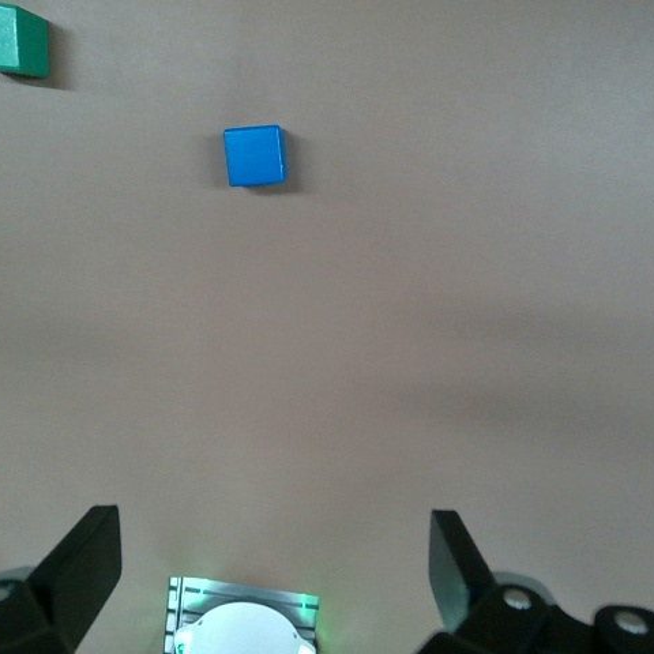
Taken left-right from the claw, the blue cube located at (252, 149) is located 4.2 cm left.
For the jaws to point directly at the blue cube located at (252, 149), the camera frame direction is up.
The approach-axis offset between the TCP and the blue cube located at (252, 149) is 32.7 cm.
